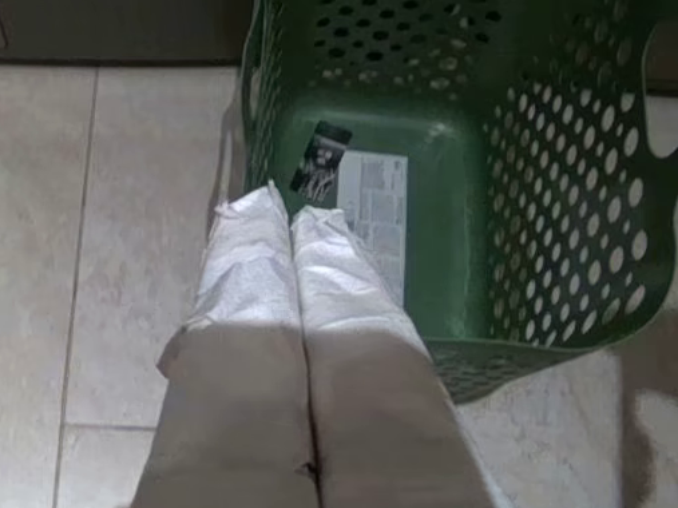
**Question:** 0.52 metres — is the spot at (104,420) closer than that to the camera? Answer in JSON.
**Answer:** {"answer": false}

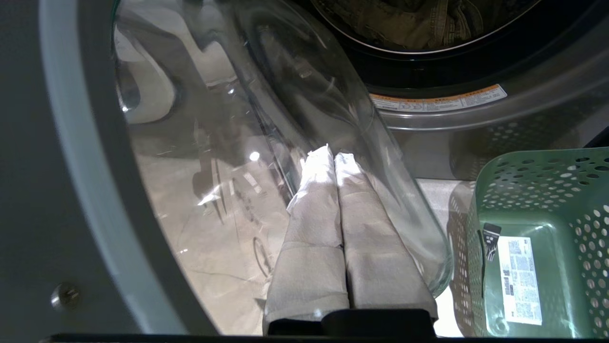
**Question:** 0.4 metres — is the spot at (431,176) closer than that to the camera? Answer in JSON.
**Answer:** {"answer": false}

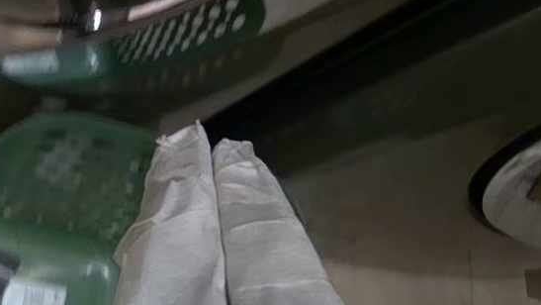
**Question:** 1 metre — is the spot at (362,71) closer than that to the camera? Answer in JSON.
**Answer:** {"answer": true}

